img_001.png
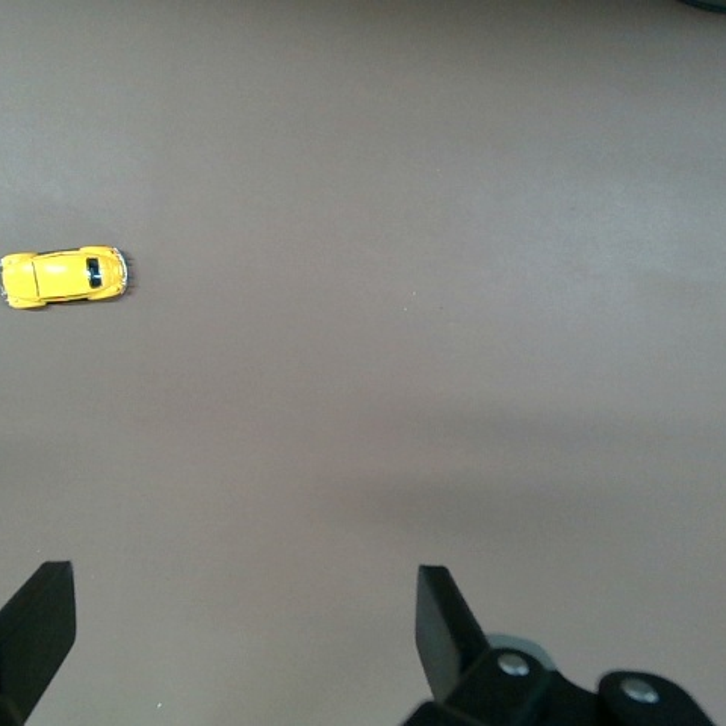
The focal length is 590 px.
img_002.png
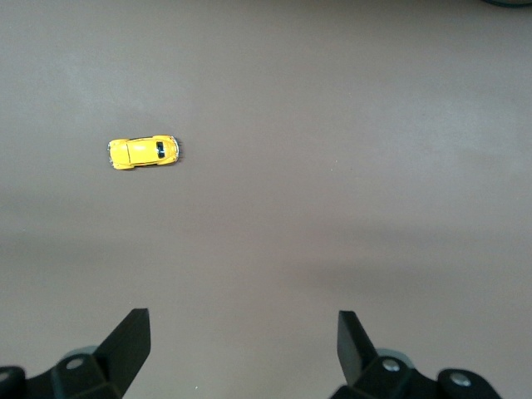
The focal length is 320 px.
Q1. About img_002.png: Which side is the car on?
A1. Left.

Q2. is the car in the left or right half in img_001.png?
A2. Left.

